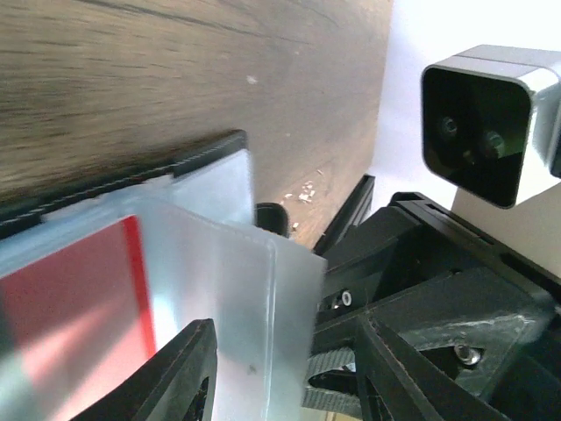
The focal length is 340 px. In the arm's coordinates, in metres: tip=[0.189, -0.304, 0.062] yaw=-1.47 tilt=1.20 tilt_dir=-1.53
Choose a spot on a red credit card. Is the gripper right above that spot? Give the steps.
Red credit card: pixel (74, 289)
Where the gripper would land: (189, 309)
Gap right in the picture ~ -0.022 m
Gap up in the picture ~ 0.022 m
Picture right, in the arm's axes = (cos(yaw), sin(yaw)) = (cos(-1.47), sin(-1.47)) = (0.101, -0.995)
Picture up, in the arm's axes = (-sin(yaw), cos(yaw)) = (0.995, 0.101)
Move = gap right * picture right + gap up * picture up = -0.022 * (0.101, -0.995) + 0.022 * (0.995, 0.101) = (0.020, 0.024) m
Goal = tip + move = (0.189, -0.304) + (0.020, 0.024) = (0.209, -0.280) m
Distance to move = sqrt(0.020**2 + 0.024**2) = 0.031 m
Lined up (within 0.02 m)? 0.031 >= 0.02, so no
